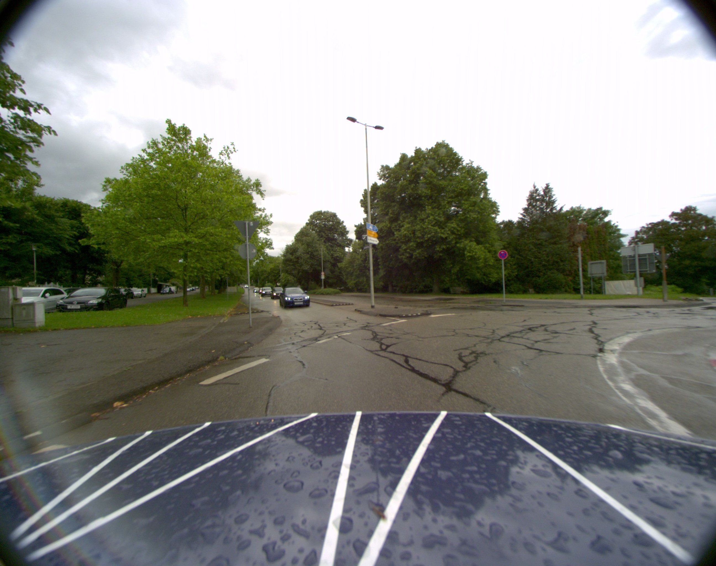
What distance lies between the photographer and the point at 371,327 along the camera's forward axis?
9.10m

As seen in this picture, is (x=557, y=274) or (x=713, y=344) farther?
(x=557, y=274)

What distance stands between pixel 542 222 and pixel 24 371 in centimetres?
3688

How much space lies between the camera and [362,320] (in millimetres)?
10991

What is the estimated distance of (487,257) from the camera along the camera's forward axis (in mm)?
22799

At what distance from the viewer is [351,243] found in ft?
193

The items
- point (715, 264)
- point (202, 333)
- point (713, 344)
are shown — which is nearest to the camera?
point (713, 344)

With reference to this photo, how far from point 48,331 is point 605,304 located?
25172 mm

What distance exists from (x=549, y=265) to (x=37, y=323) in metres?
37.8

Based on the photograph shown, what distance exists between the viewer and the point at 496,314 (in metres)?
11.5

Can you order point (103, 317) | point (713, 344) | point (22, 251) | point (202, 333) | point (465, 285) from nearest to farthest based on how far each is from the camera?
point (713, 344)
point (202, 333)
point (103, 317)
point (22, 251)
point (465, 285)

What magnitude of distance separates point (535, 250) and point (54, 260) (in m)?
56.3

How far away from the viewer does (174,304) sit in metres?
20.6

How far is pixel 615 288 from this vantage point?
97.9 feet

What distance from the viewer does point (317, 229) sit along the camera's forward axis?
187 feet

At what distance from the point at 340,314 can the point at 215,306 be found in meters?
11.1

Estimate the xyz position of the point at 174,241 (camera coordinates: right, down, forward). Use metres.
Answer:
(-10.38, -2.45, 14.08)

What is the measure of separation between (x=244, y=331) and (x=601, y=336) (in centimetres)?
1072

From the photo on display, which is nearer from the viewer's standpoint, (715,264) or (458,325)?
(458,325)

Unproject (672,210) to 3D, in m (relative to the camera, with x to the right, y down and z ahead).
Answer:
(63.03, -15.09, 50.60)

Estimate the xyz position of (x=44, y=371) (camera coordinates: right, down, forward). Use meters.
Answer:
(-6.27, 1.70, 5.00)

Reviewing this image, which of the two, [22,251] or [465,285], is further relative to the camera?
[465,285]

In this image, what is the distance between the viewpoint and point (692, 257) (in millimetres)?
47048
